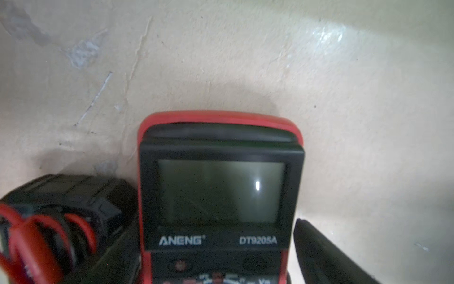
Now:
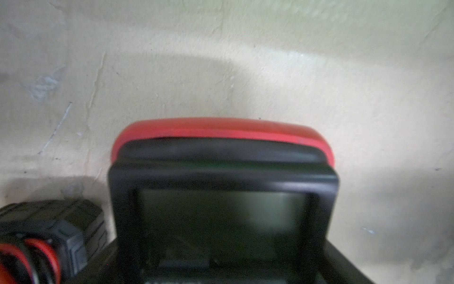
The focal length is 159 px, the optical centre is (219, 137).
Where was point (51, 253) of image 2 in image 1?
[89, 232]
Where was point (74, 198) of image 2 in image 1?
[107, 176]
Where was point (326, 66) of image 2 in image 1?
[403, 49]
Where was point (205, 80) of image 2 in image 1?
[258, 57]
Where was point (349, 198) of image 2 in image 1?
[404, 208]
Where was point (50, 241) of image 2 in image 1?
[89, 218]
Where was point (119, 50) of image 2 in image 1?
[167, 15]
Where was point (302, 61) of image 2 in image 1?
[374, 41]
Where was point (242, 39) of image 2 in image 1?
[306, 10]
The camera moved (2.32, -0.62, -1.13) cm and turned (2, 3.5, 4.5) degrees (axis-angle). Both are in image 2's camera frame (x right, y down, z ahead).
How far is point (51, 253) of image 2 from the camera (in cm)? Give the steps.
Match in image 1: (89, 232)
Lens distortion: small, but non-square pixels can throw off triangulation
Depth by eye ≈ 8.4 cm
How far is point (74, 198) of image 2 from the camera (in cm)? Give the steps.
Match in image 1: (107, 176)
Lens distortion: small
Without the rotation = (107, 176) rotated by (-2, -3.5, -4.5) degrees = (94, 194)
Disparity in x = 94 - 74 = 20 px
Pixels from centre = 94 - 219 = -125 px
Depth = (focal length · move right - pixels from centre · move ahead) / disparity = (159 · 2.32 - (-125) · (-1.13)) / 20 = (368.88 - 141.25) / 20 = 227.63 / 20 = 11.4 cm
